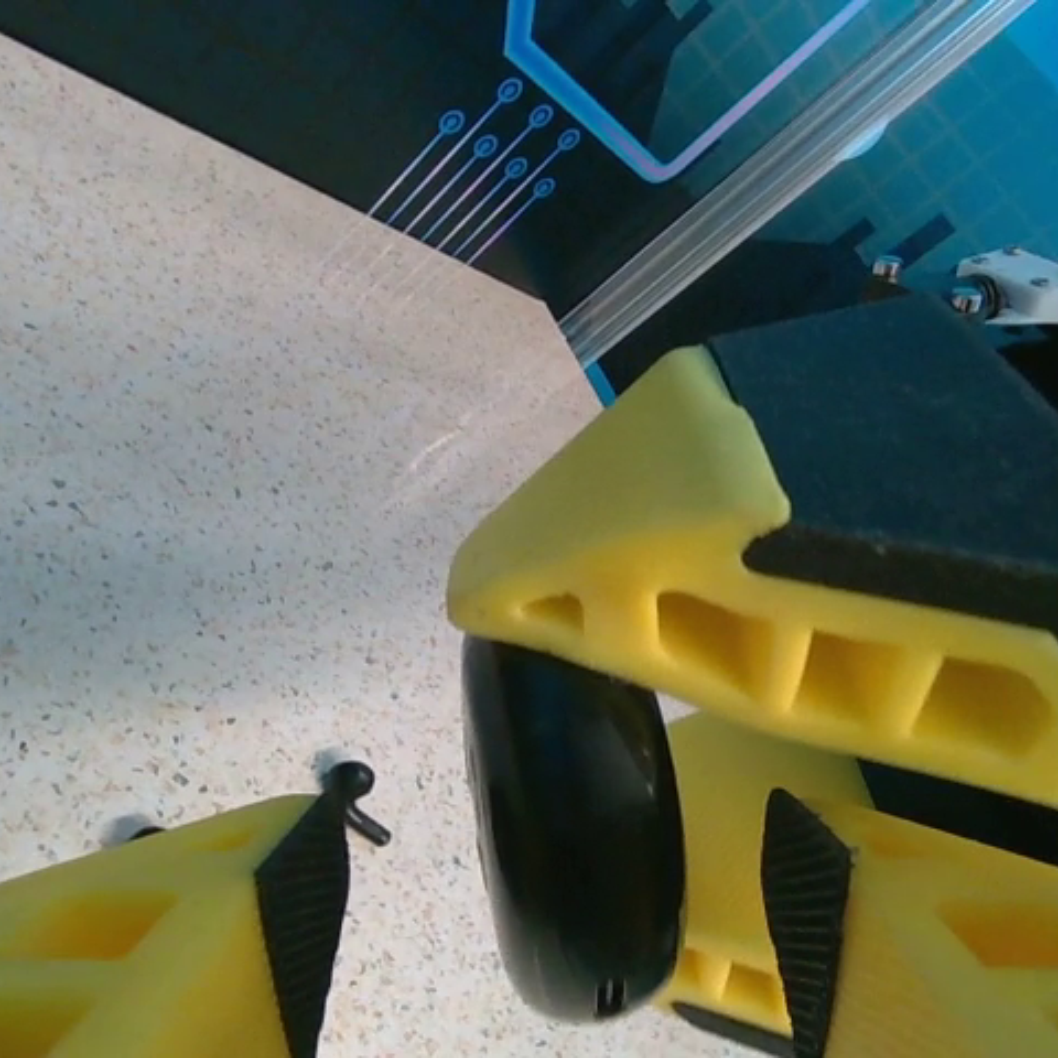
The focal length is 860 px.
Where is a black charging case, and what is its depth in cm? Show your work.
Pixel: (569, 838)
Edges: (555, 659), (606, 1016)
Span in the image = sqrt((606 - 555)^2 + (1016 - 659)^2) = 361 px
Physical span: about 3.8 cm
Distance from the camera = focal length * physical span / span in the image = 860 * 3.8 / 361 = 9.1 cm
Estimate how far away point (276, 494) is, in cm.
35.8
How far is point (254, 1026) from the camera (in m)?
0.072
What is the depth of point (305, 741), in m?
0.298
